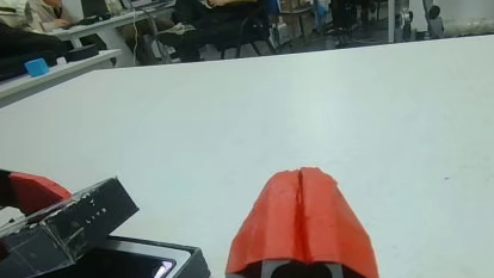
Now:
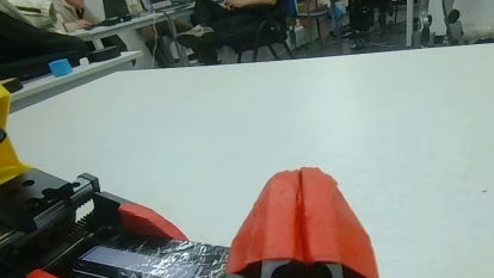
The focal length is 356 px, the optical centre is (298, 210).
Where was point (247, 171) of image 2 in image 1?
[230, 168]
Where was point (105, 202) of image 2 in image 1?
moved
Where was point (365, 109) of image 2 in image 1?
[348, 104]
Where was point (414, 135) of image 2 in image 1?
[396, 129]
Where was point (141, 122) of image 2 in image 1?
[121, 121]
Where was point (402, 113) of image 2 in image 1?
[384, 108]
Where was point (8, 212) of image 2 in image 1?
moved
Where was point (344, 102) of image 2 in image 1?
[326, 97]
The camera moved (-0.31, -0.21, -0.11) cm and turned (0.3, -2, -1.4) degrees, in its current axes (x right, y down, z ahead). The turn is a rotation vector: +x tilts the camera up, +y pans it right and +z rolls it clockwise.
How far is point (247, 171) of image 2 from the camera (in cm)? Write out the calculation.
Match in image 1: (230, 168)
Lens distortion: small
Without the rotation = (230, 168) rotated by (-0.3, 2, 1.4) degrees = (244, 169)
Disparity in x = 244 - 247 = -3 px, too small to triangulate
Depth by eye ~ 32.4 cm
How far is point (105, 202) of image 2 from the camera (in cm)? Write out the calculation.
Match in image 1: it moved, so can't triangulate
Depth by eye ~ 21.8 cm
